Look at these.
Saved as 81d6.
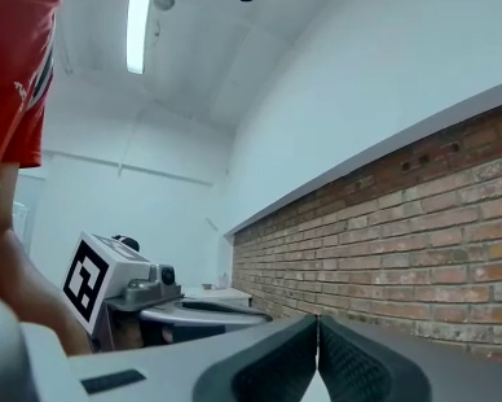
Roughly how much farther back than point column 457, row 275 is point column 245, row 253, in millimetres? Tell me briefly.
Approximately 1836 millimetres.

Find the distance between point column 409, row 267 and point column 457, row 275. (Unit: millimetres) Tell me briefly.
That's roughly 169 millimetres.

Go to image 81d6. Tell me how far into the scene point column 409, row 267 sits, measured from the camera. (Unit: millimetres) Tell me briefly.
The depth is 488 millimetres.

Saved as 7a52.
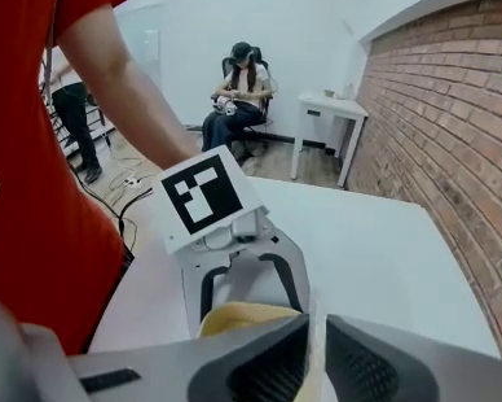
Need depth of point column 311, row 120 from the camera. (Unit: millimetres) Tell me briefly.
2440 millimetres, roughly.

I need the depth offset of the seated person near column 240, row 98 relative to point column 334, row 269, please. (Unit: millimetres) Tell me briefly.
It's 1705 millimetres farther away.

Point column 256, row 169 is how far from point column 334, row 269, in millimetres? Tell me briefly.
I get 1872 millimetres.

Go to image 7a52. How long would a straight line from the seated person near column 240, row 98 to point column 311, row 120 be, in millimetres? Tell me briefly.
About 1004 millimetres apart.

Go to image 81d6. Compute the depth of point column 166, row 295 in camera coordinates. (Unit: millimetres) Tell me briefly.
It's roughly 184 millimetres from the lens.

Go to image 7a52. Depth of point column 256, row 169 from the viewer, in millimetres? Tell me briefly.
Roughly 2093 millimetres.

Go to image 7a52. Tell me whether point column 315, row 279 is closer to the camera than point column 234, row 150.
yes

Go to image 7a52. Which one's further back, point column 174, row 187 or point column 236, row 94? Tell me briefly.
It's point column 236, row 94.

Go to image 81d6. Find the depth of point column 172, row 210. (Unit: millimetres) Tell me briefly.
The camera is 2695 millimetres from point column 172, row 210.

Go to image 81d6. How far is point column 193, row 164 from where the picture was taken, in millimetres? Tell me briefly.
2975 millimetres, roughly.

